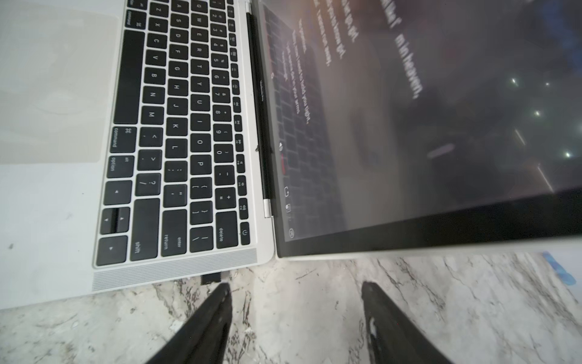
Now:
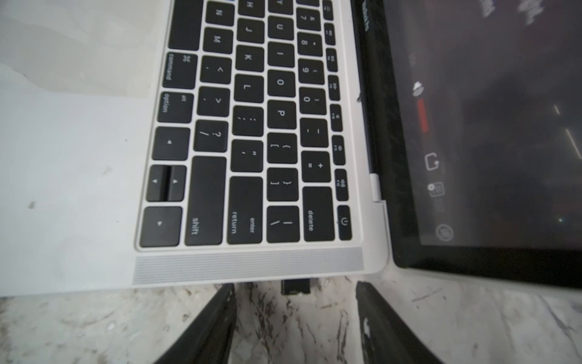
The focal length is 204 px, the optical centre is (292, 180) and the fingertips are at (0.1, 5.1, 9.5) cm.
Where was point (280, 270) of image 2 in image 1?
[199, 269]
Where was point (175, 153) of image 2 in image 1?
[121, 199]
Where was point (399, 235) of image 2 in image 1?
[281, 237]
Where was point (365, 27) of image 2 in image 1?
[261, 98]
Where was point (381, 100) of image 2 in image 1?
[269, 150]
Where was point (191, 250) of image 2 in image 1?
[135, 263]
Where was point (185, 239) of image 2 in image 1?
[130, 256]
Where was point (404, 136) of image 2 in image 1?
[276, 176]
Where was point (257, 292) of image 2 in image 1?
[185, 287]
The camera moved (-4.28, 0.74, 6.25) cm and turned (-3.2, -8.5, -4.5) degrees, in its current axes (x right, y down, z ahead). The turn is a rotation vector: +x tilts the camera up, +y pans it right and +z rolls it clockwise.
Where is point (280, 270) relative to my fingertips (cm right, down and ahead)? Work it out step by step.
In image 1: (199, 269)
Lens distortion: small
With the camera's turn undone = (199, 269) rotated by (3.2, 8.5, 4.5) degrees = (229, 246)
Shift in x = 229 − 280 = -51 px
Pixels from centre = 229 − 292 = -63 px
Depth = (focal length × move right − pixels from centre × move ahead) ÷ shift = (204 × (-4.28) − (-63) × 6.25) ÷ (-51) = (-873.12 − (-393.75)) ÷ (-51) = -479.37 ÷ (-51) = 9.4 cm
Right of the camera ≈ -0.5 cm
Down from the camera ≈ 3.9 cm
Offset = (right, down, depth) − fingertips = (-0.5, 3.9, 9.4) − (0.1, 5.1, 9.5) = (-0.6, -1.2, -0.1) cm
Between the fingers? maybe
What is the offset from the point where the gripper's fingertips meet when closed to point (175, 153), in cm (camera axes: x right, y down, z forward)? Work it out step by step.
In image 1: (121, 199)
Lens distortion: small, but non-square pixels can throw off triangulation
Depth by eye ≈ 10.0 cm
Right of the camera = (x − centre x) × depth ÷ focal length = (175 − 292) × 10.0 ÷ 204 = -5.7 cm
Down from the camera = (y − centre y) × depth ÷ focal length = (153 − 180) × 10.0 ÷ 204 = -1.3 cm
Offset = (right, down, depth) − fingertips = (-5.7, -1.3, 10.0) − (0.1, 5.1, 9.5) = (-5.8, -6.4, 0.5) cm
Between the fingers? no
